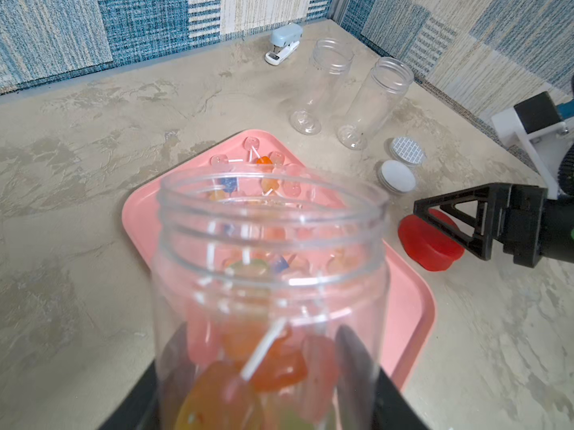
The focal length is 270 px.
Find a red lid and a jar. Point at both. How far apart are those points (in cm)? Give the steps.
Red lid: at (431, 248), depth ≈ 31.6 cm
Jar: at (383, 89), depth ≈ 35.0 cm
Difference across the image ≈ 19.0 cm
Depth difference = 35.0 − 31.6 = 3.4 cm
Straight-line distance = √(difference across the image² + depth difference²) = √(19.0² + 3.4²) = 19.3 cm
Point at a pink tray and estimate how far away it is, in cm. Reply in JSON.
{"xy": [410, 298], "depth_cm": 30.3}
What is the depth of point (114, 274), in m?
0.259
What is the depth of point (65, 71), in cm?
40.8
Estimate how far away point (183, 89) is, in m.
0.427
